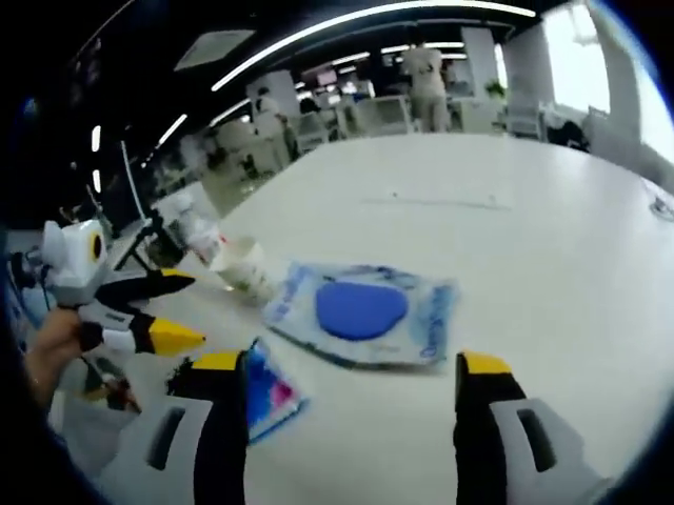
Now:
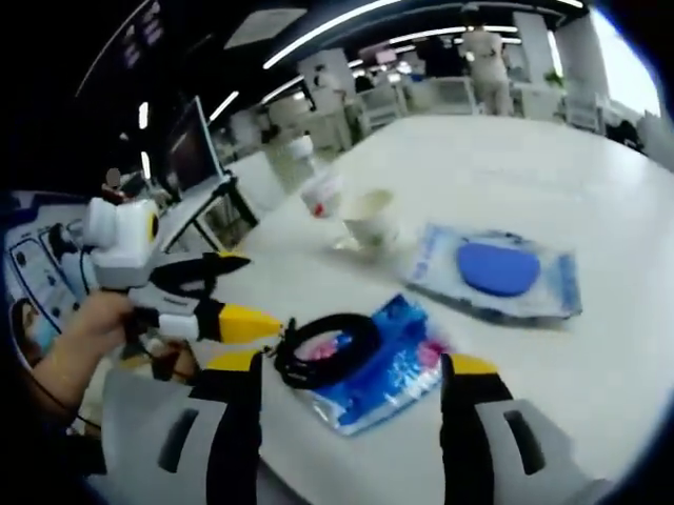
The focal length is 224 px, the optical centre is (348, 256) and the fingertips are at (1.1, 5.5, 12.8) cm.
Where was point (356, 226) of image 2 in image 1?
[224, 274]
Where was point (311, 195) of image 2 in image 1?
[194, 244]
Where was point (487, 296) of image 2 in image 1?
[338, 340]
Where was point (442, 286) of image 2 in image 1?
[296, 330]
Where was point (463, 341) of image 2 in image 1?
[309, 385]
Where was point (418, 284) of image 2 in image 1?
[277, 327]
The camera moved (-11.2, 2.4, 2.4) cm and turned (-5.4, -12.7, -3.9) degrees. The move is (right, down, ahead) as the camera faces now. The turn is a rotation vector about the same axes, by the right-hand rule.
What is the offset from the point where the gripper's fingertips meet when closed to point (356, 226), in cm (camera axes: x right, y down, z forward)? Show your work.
In image 1: (224, 274)
Lens distortion: too large to triangulate
Estimated depth ~ 25.7 cm
Right of the camera = (x - centre x) * depth / focal length = (356 - 348) * 25.7 / 224 = 0.9 cm
Down from the camera = (y - centre y) * depth / focal length = (226 - 256) * 25.7 / 224 = -3.4 cm
Offset = (right, down, depth) - fingertips = (0.9, -3.4, 25.7) - (1.1, 5.5, 12.8) = (-0.2, -8.9, 12.9) cm
Would closing now pinch that exact spot? no
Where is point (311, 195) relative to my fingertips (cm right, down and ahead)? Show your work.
In image 1: (194, 244)
Lens distortion: too large to triangulate
Estimated depth ~ 28.7 cm
Right of the camera ~ -5.0 cm
Down from the camera ~ -8.2 cm
Offset = (right, down, depth) - fingertips = (-5.0, -8.2, 28.7) - (1.1, 5.5, 12.8) = (-6.1, -13.7, 15.9) cm
Would closing now pinch that exact spot? no
